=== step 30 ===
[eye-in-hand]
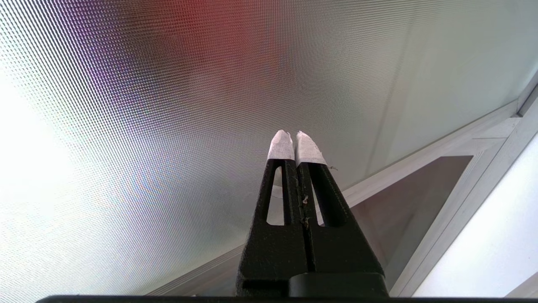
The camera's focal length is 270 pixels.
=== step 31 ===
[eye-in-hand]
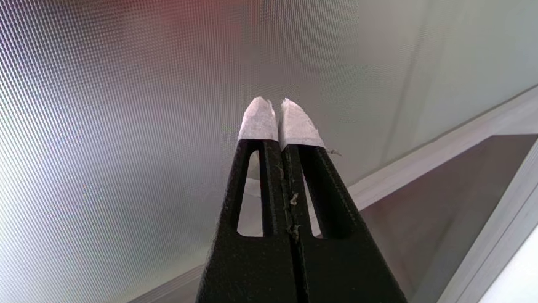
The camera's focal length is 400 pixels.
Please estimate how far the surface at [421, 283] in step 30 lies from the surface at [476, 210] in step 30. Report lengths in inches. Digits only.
12.2
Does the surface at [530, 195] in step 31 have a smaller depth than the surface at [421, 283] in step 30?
Yep.
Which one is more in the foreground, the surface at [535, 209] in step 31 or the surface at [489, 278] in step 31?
surface at [535, 209] in step 31
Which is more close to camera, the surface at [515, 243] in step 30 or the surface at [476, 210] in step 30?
surface at [515, 243] in step 30
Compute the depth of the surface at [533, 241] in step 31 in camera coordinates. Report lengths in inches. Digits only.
22.3
